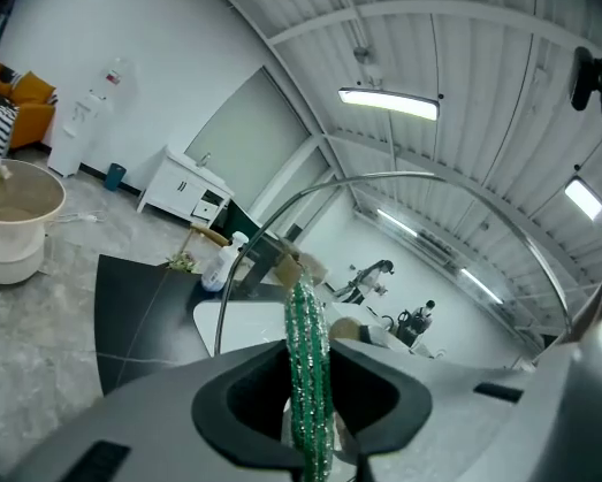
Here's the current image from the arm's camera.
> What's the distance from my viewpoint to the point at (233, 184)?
9.3 feet
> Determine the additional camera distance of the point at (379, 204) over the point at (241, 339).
12.6 feet
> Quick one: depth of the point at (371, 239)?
15.5 feet
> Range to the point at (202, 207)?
7.0 feet
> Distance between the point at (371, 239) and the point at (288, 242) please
8.3 feet
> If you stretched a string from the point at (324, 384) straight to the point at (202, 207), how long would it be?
8.2 feet
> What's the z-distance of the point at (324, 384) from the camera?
0.2 feet
